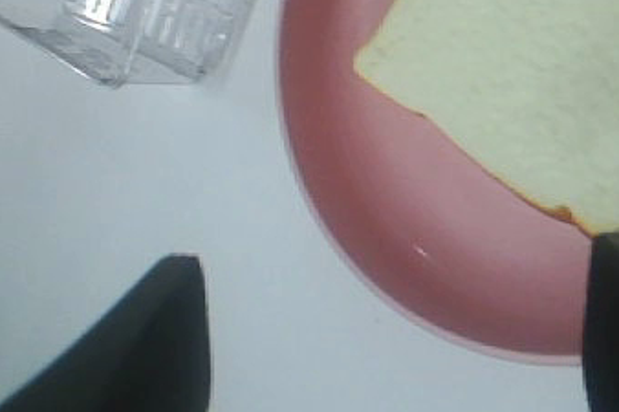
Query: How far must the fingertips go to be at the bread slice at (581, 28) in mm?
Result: 173 millimetres
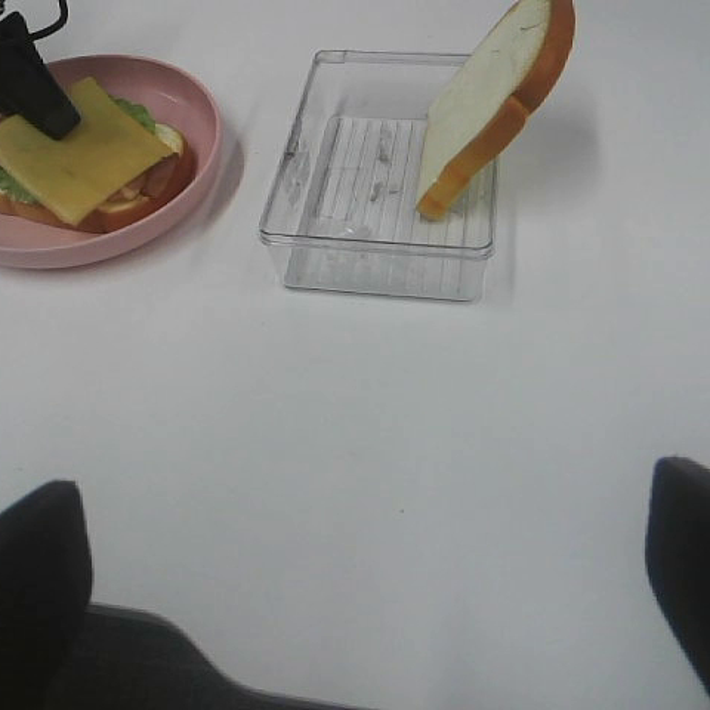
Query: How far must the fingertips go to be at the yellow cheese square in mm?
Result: 407 millimetres
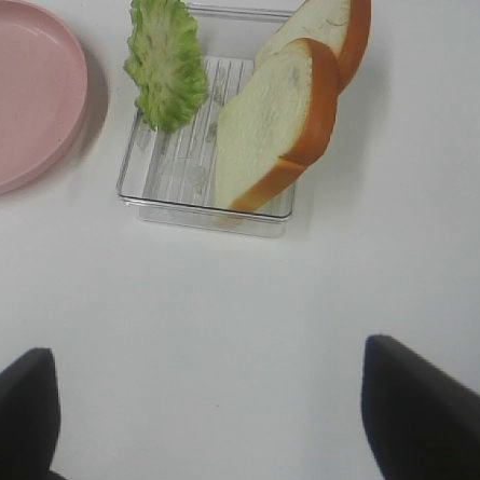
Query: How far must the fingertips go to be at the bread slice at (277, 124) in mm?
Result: 260 millimetres
